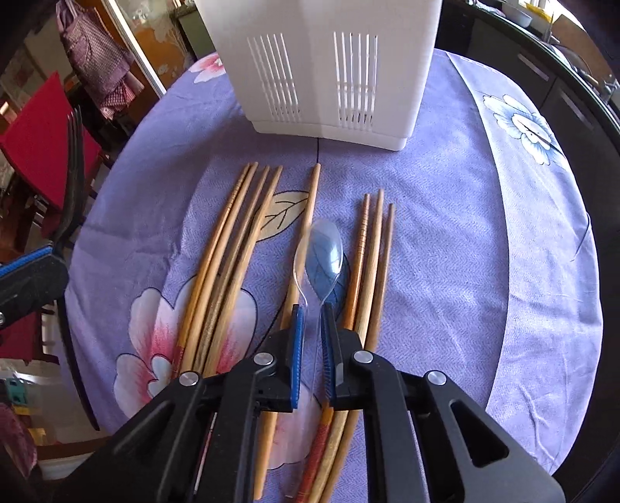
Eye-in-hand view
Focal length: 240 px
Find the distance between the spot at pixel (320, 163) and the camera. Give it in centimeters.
Approximately 16.9 cm.
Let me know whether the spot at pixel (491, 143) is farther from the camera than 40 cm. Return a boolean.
false
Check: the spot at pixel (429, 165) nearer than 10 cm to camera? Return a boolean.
false
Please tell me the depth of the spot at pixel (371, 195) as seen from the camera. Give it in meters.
Somewhere near 0.157 m.
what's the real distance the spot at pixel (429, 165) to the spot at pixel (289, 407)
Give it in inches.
That's roughly 7.2 in.
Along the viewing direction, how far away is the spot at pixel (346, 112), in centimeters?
Roughly 14.2 cm from the viewpoint.
